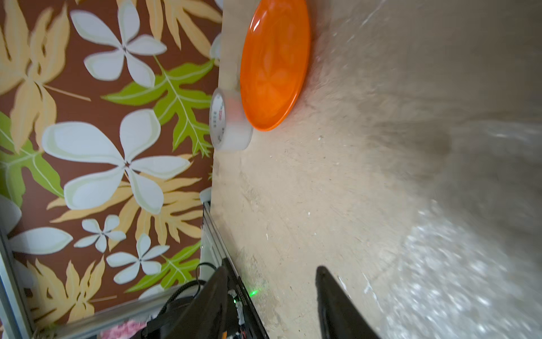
Does the bubble wrap located at (467, 287) appear somewhere other than right of the photo's centre?
no
Would someone who claims the bubble wrap located at (467, 287) lies right of the image centre be mistaken?
no
